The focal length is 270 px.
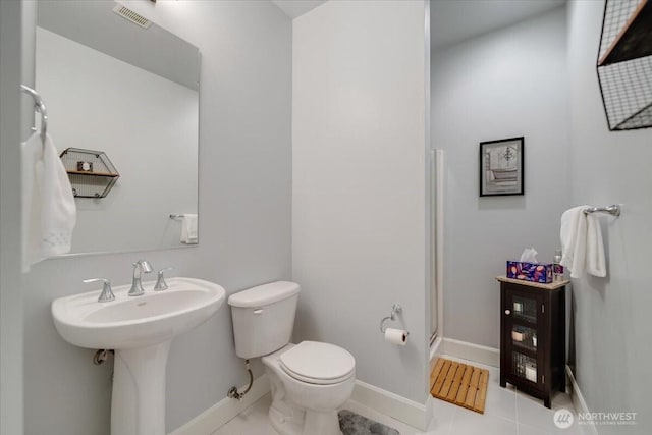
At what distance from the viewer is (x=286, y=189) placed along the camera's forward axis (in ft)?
6.72

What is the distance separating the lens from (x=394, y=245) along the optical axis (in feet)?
5.46

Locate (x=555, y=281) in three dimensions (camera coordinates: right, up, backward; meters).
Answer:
(1.55, -0.43, -1.85)

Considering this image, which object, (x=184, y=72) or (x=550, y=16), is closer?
(x=184, y=72)

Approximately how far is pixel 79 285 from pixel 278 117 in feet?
4.84

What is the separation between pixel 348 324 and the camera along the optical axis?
1.83 metres

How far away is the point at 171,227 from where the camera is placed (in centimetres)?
139

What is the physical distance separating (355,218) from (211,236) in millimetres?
884

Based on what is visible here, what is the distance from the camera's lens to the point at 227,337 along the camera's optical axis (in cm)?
163

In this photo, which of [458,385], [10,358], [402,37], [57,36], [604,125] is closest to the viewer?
[10,358]

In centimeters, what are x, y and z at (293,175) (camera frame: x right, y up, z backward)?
(-24, 32, -209)

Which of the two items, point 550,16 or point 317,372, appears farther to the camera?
point 550,16

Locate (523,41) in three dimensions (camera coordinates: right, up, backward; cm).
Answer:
(155, 138, -215)

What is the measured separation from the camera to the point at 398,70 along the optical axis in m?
1.65

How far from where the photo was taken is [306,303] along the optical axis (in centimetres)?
202

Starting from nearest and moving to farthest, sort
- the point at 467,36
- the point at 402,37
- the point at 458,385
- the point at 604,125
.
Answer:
the point at 604,125 < the point at 402,37 < the point at 458,385 < the point at 467,36

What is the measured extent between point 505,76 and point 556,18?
0.46m

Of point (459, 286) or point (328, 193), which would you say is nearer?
point (328, 193)

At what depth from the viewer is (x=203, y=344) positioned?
151cm

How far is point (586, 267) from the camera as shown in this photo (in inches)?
52.8

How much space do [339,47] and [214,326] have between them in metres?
1.95

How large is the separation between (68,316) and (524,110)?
9.64ft

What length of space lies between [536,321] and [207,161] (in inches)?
88.8
